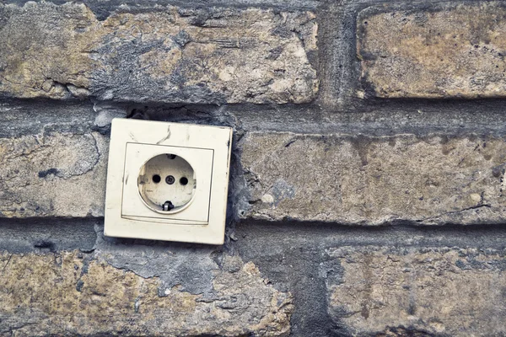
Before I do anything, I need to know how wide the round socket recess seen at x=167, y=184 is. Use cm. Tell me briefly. About 3.9 centimeters, judging by the image.
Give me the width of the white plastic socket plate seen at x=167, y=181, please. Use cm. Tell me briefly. Around 8.2 centimeters across.
